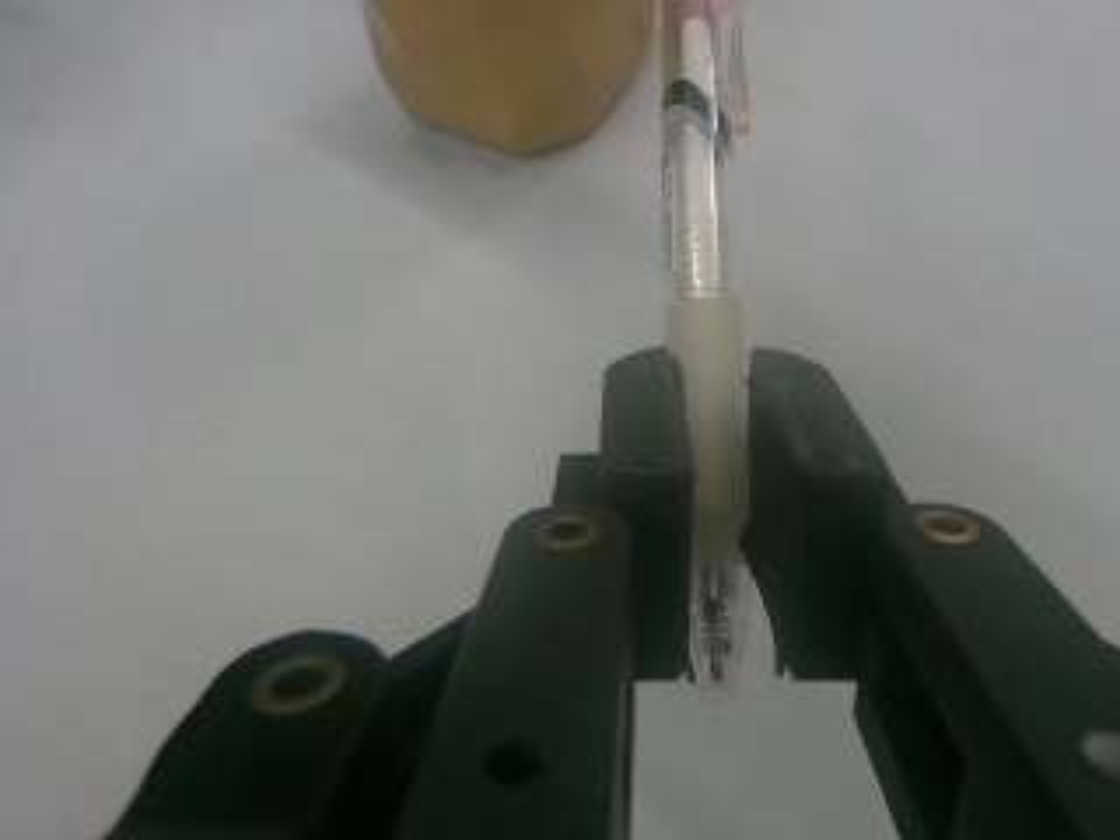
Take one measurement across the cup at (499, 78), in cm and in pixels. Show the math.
Actual size: about 6.9 cm
Endpoints: (383, 78), (631, 78)
Size in the image = 631 - 383 = 248 px
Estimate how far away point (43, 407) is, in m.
0.192
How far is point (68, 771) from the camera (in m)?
0.152
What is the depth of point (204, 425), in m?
0.186
